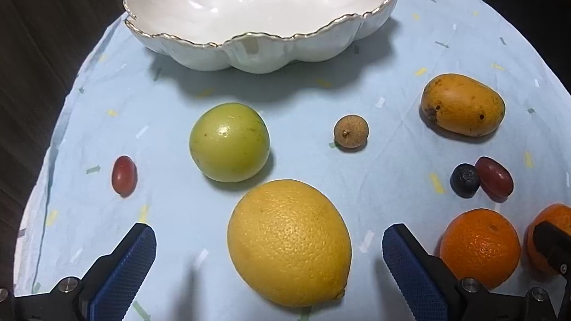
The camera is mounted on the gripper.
### With a dark bar growing down from the image's top, would the lemon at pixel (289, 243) stay uncovered longer than the green apple?
a: yes
b: no
a

### If the true camera distance of the lemon were mistakenly recorded as the distance of the green apple, would the recorded value for the green apple be too low or too high?
a: too high
b: too low
b

### Towing the green apple and the lemon away from the lens together, is the green apple the trailing one?
a: yes
b: no
b

